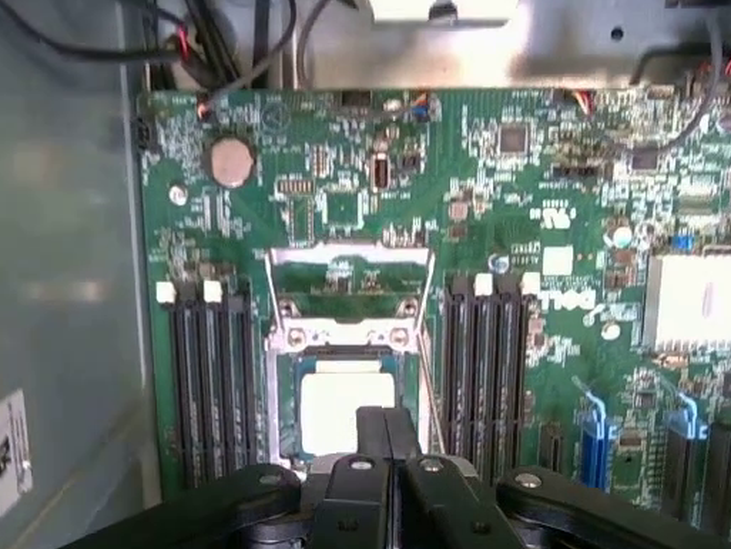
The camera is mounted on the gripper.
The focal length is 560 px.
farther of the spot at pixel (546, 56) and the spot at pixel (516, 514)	the spot at pixel (546, 56)
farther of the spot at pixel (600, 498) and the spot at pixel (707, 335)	the spot at pixel (707, 335)
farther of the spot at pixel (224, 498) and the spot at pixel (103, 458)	the spot at pixel (103, 458)
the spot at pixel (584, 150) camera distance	246 mm
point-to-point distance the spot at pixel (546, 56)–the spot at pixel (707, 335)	143 mm
